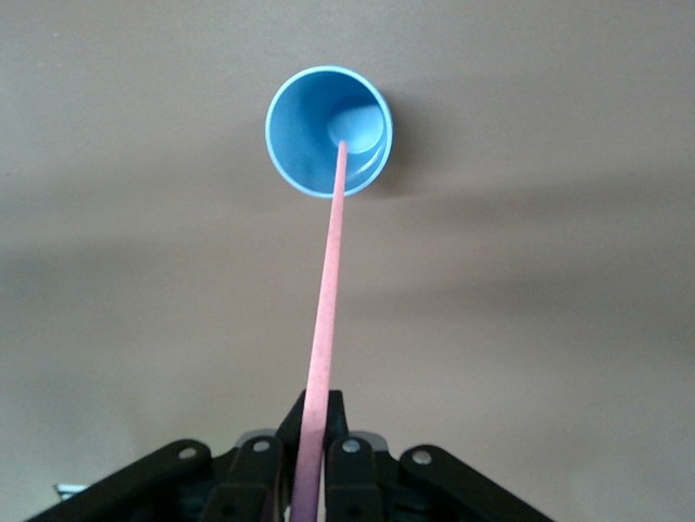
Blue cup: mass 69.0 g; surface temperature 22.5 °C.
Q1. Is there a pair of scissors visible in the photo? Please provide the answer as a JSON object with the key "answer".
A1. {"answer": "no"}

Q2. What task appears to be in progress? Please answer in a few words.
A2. Placing a stick into a cup.

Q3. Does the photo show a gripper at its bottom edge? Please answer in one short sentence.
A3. Yes, a gripper is visible at the bottom edge of the photo.

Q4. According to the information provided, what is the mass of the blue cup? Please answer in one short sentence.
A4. The mass of the blue cup is 69.0 g.

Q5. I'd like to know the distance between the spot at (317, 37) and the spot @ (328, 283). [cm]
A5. I'd say 24 cm.

